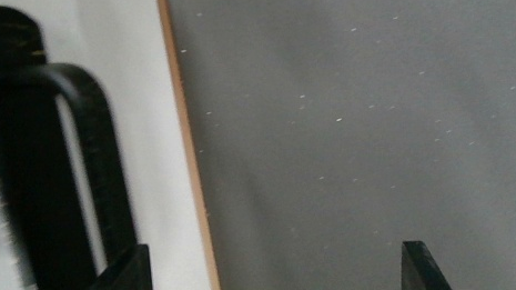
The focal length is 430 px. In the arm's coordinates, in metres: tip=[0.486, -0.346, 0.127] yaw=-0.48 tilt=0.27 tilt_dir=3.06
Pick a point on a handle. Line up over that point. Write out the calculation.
Handle: pixel (109, 170)
Where the gripper would land: (339, 160)
Error right in the picture ~ -0.069 m
Error up in the picture ~ 0.037 m (measured in the arm's xy plane; from this camera angle, the point appears below the landing spot)
Picture right, in the arm's axes = (cos(yaw), sin(yaw)) = (cos(-0.48), sin(-0.48)) = (0.887, -0.462)
Picture up, in the arm's axes = (-sin(yaw), cos(yaw)) = (0.462, 0.887)
Move = error right * picture right + error up * picture up = -0.069 * (0.887, -0.462) + 0.037 * (0.462, 0.887) = (-0.044, 0.065) m
Goal = tip + move = (0.486, -0.346) + (-0.044, 0.065) = (0.442, -0.281) m
Length of the move = sqrt((-0.044)**2 + 0.065**2) = 0.078 m
Already lined up (within 0.02 m)? 0.078 >= 0.02, so no
